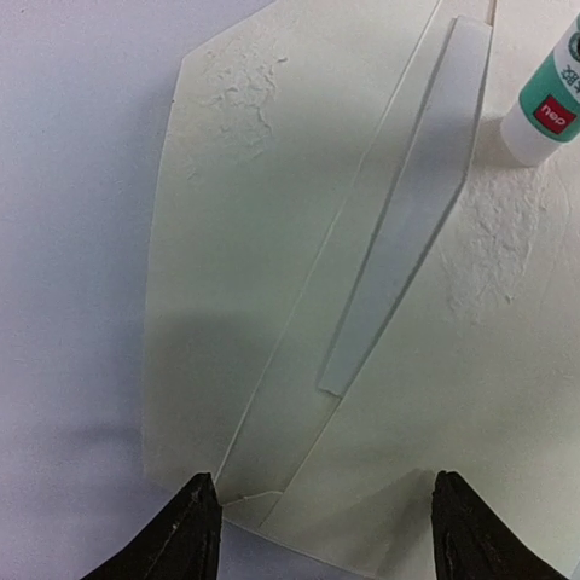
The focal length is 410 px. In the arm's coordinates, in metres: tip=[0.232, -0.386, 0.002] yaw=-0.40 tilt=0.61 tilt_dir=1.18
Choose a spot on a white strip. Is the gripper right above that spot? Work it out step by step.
White strip: at (407, 242)
Where the gripper would land: (328, 494)
Error right in the image ≈ 0.020 m
Error up in the image ≈ 0.064 m
Image right, in the arm's axes = (cos(yaw), sin(yaw)) = (cos(-0.40), sin(-0.40)) = (0.921, -0.389)
Image up, in the arm's axes = (-sin(yaw), cos(yaw)) = (0.389, 0.921)
Move = error right · image right + error up · image up = 0.020 · (0.921, -0.389) + 0.064 · (0.389, 0.921) = (0.043, 0.051) m
New position = tip + move = (0.232, -0.386) + (0.043, 0.051) = (0.275, -0.335) m
Length of the move = √(0.043² + 0.051²) = 0.067 m
Lined up (within 0.02 m)? 0.067 ≥ 0.02, so no
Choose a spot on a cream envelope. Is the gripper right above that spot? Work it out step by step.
Cream envelope: at (534, 338)
Where the gripper would land: (328, 494)
Error right in the image ≈ 0.054 m
Error up in the image ≈ 0.038 m
Image right, in the arm's axes = (cos(yaw), sin(yaw)) = (cos(-0.40), sin(-0.40)) = (0.921, -0.389)
Image up, in the arm's axes = (-sin(yaw), cos(yaw)) = (0.389, 0.921)
Move = error right · image right + error up · image up = 0.054 · (0.921, -0.389) + 0.038 · (0.389, 0.921) = (0.065, 0.014) m
New position = tip + move = (0.232, -0.386) + (0.065, 0.014) = (0.297, -0.372) m
Length of the move = √(0.065² + 0.014²) = 0.066 m
Lined up (within 0.02 m)? 0.066 ≥ 0.02, so no
